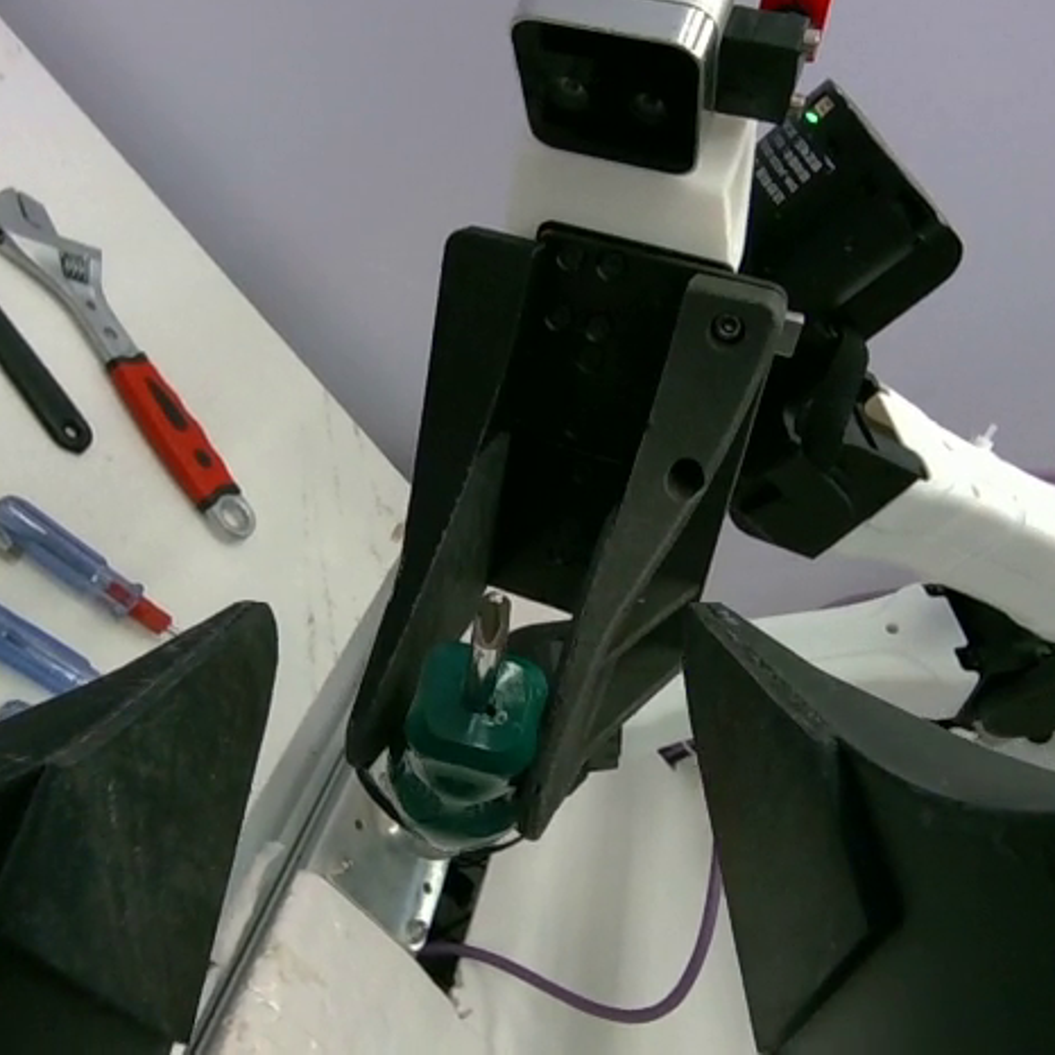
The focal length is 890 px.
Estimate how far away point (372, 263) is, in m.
0.703
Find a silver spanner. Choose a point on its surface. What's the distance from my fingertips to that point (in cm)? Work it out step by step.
Where the fingertips would meet: pixel (476, 620), depth ≈ 14.9 cm
Silver spanner: pixel (64, 263), depth ≈ 53.2 cm
Ahead = object depth - fingertip depth = 53.2 - 14.9 = 38.3 cm
Right of the fingertips ≈ -26.5 cm
Down from the fingertips ≈ -17.4 cm
Straight-line distance = sqrt(ahead^2 + right^2 + down^2) = sqrt(38.3^2 + (-26.5)^2 + (-17.4)^2) = 49.7 cm
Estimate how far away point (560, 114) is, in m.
0.194
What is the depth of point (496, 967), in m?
0.544
